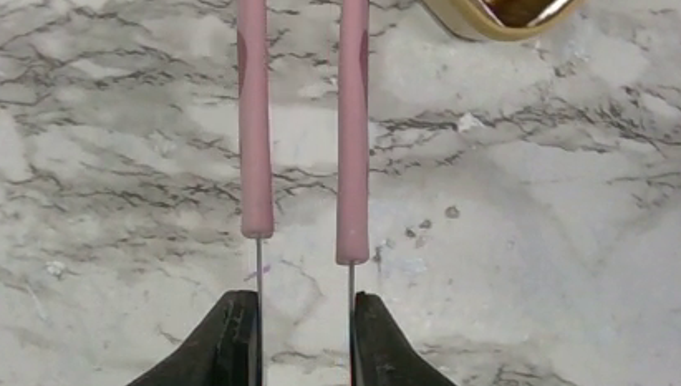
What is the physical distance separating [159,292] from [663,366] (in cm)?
22.3

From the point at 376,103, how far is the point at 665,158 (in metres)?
0.123

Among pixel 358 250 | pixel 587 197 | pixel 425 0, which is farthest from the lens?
pixel 587 197

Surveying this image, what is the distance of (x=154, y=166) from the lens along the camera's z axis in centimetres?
28.9

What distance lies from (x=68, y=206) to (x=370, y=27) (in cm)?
14.0

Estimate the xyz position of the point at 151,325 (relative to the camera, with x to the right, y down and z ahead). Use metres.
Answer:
(-0.080, 0.056, 0.301)

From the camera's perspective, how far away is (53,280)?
0.295 m

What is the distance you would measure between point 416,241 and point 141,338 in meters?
0.123

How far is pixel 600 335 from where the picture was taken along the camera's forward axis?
0.313 meters

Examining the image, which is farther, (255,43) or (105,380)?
(105,380)

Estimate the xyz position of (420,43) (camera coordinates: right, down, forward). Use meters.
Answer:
(0.031, -0.059, 0.286)

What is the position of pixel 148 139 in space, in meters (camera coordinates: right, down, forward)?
(-0.077, -0.021, 0.287)

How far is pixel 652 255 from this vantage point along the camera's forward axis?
1.008 feet

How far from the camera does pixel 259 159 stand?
14.2 centimetres

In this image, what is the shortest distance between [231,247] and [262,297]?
0.082ft

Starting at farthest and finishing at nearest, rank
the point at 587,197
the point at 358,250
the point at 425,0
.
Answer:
the point at 587,197
the point at 425,0
the point at 358,250

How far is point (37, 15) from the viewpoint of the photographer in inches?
10.88

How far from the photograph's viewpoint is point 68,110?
0.283m

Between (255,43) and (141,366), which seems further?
(141,366)

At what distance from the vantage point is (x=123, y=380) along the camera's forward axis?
30.5 centimetres

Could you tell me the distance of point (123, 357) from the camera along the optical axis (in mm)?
303

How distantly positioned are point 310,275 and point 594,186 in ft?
0.406
